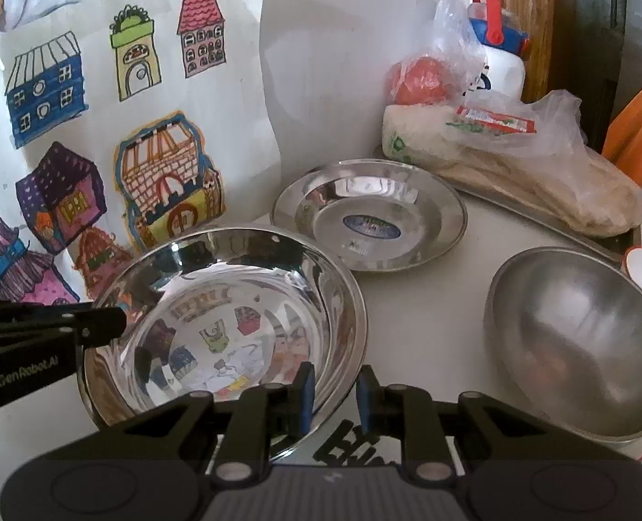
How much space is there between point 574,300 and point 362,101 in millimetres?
288

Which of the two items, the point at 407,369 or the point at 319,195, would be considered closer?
the point at 407,369

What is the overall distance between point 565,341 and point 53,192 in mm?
330

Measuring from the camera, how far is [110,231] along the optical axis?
0.216 m

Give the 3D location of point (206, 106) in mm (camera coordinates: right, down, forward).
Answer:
(-88, -119, 232)

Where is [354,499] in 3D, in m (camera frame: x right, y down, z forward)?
(0.005, 0.039, 0.046)

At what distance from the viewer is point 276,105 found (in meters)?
0.279

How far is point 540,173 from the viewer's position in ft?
0.843

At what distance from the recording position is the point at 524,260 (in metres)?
0.173

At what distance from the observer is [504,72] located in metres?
0.310

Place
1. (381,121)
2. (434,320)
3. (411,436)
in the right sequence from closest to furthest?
1. (411,436)
2. (434,320)
3. (381,121)

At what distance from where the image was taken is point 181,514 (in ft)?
0.128

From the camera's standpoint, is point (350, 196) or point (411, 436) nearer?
point (411, 436)

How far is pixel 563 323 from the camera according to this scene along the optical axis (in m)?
0.161

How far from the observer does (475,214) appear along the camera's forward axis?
11.44 inches

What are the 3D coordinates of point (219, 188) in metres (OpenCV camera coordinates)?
(-0.082, -0.059, 0.265)

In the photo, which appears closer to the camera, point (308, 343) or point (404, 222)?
point (308, 343)

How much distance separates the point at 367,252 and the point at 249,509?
0.232 m

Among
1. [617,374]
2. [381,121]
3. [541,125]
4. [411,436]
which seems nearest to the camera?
[411,436]

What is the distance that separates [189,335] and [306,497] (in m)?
0.166

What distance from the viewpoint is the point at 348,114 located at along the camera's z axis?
340mm

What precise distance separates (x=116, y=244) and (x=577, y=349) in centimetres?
31.3

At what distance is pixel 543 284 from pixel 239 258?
0.190 metres
